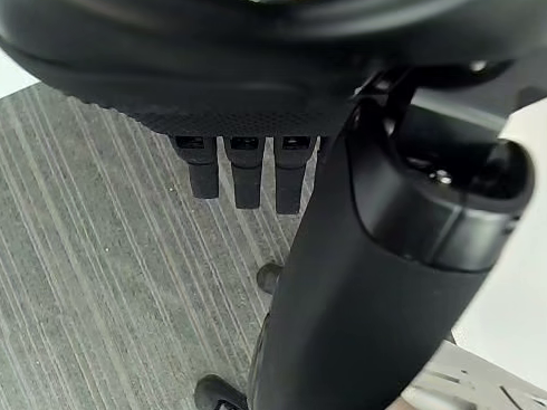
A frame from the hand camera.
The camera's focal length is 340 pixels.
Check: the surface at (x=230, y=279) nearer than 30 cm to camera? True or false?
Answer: False.
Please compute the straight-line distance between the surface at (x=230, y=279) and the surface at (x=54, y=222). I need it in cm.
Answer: 32.3 cm.
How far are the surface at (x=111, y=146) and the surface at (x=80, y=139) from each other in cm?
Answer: 5.4 cm.
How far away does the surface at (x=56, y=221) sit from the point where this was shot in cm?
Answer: 58.8 cm.
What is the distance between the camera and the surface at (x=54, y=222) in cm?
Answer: 58.8 cm.
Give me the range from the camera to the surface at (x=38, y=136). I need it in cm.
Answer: 58.8 cm.
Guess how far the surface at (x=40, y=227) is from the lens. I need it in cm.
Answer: 58.8 cm.
